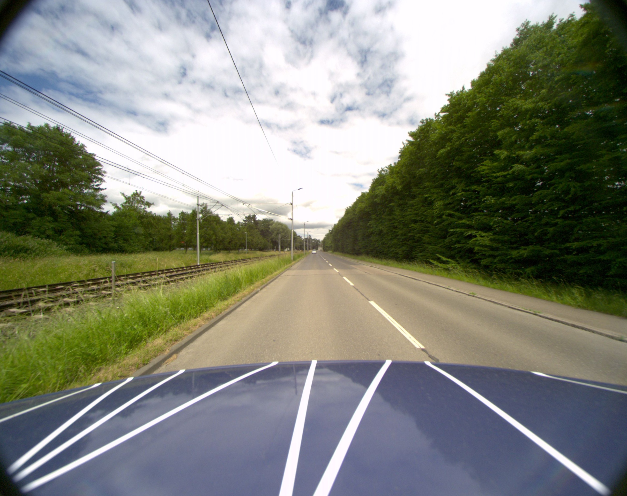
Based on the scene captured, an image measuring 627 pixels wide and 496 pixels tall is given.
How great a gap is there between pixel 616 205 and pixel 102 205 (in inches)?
1662

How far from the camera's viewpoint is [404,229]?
78.8 feet

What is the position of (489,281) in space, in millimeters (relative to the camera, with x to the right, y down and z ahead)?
(8891, 1560, 11215)

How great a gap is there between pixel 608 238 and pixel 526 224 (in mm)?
4303

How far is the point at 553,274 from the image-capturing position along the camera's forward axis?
30.9 feet

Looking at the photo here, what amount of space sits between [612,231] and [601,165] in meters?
2.21

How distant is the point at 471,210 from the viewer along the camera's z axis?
13.8 metres

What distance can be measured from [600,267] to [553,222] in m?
1.98

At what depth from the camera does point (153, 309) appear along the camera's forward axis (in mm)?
4266

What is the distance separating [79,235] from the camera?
30085 millimetres

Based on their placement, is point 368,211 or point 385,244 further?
point 368,211

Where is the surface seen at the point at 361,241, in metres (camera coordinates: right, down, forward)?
(9.27, -1.70, 43.94)

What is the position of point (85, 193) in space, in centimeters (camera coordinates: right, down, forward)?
(-2858, -706, 2746)

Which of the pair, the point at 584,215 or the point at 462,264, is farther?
the point at 462,264

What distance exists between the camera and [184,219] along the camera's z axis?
161ft

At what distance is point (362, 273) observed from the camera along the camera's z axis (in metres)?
15.0

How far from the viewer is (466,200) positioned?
13658 millimetres

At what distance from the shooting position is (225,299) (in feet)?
23.0

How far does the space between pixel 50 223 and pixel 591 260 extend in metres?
43.9

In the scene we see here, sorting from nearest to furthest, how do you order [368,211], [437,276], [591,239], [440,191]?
[591,239], [437,276], [440,191], [368,211]

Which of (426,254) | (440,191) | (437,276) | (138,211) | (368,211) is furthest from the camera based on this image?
(138,211)

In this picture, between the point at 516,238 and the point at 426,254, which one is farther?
the point at 426,254

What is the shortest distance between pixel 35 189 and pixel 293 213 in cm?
2810
